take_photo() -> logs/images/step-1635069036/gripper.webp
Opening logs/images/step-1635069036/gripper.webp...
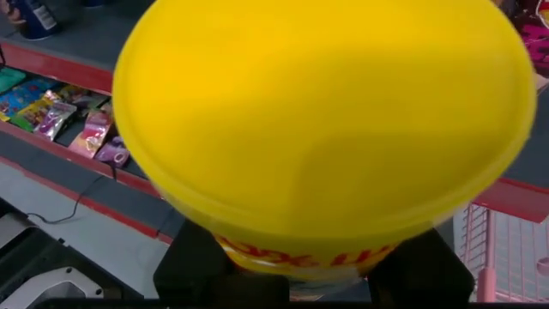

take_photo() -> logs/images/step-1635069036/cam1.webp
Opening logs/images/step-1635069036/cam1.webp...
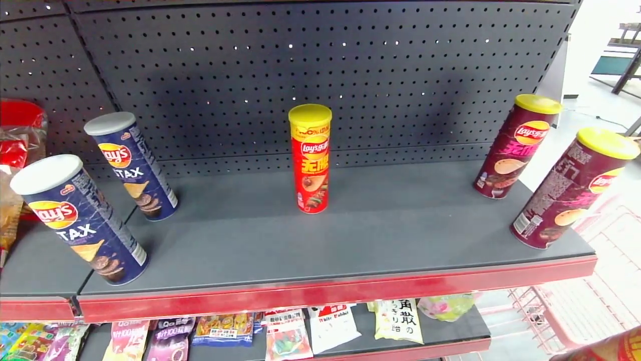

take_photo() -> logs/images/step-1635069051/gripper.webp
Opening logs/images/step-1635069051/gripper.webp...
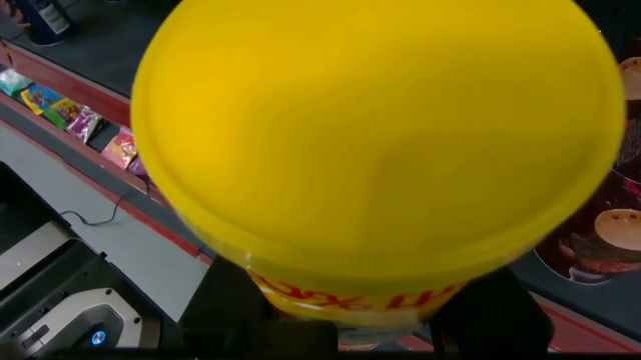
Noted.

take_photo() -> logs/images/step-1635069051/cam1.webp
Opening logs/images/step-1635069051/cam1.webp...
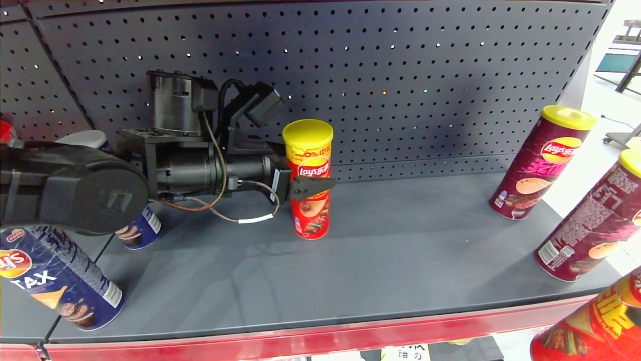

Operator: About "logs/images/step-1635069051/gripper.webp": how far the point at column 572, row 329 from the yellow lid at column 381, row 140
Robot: 29 centimeters
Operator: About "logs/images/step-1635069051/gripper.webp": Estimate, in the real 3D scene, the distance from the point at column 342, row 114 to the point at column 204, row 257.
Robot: 128 centimeters
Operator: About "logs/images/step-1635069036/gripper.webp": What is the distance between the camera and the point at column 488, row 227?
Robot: 48 centimeters
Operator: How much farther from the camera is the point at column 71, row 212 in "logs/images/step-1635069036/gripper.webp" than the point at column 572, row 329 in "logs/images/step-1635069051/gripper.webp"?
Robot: 109 centimeters
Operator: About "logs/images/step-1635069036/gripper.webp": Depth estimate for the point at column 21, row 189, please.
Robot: 143 centimeters
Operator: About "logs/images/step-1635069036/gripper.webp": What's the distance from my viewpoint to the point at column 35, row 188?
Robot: 143 centimeters
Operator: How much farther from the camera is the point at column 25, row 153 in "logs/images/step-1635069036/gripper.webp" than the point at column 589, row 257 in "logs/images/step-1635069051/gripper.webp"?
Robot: 124 centimeters
